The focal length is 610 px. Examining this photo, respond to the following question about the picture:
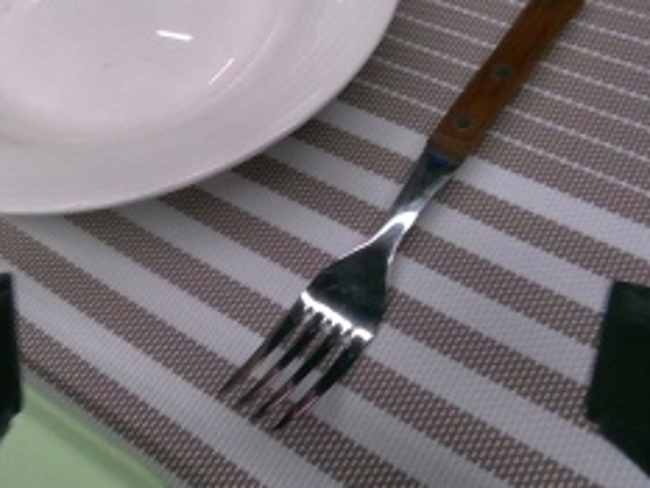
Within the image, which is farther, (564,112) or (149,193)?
(564,112)

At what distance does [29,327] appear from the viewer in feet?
0.579

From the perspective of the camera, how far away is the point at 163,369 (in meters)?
0.171

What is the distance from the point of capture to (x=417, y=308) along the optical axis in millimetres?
182

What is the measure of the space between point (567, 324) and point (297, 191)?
0.293 ft

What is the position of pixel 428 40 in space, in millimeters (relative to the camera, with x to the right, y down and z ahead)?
(38, -77, 236)

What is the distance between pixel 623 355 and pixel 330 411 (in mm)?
92

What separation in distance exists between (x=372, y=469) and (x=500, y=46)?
149 mm

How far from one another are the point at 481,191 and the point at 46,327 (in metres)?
0.144

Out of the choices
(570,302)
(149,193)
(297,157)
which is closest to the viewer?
(149,193)

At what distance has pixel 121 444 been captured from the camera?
0.149m

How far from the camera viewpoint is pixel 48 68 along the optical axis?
22.2 cm

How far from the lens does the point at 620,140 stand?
0.213 m

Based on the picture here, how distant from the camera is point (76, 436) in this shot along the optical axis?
0.503ft

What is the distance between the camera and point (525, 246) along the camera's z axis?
19.2 cm

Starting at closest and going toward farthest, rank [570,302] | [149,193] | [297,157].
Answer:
[149,193]
[570,302]
[297,157]

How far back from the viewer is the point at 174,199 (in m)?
0.200

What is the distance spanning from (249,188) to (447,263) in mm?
68

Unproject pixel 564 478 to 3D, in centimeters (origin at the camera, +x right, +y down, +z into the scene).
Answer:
(5.9, 5.9, 16.0)

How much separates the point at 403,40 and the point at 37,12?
0.148 metres

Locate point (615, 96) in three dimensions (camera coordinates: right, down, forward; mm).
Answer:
(98, -51, 222)

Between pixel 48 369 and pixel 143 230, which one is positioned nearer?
pixel 48 369

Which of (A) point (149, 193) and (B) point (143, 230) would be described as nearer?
(A) point (149, 193)
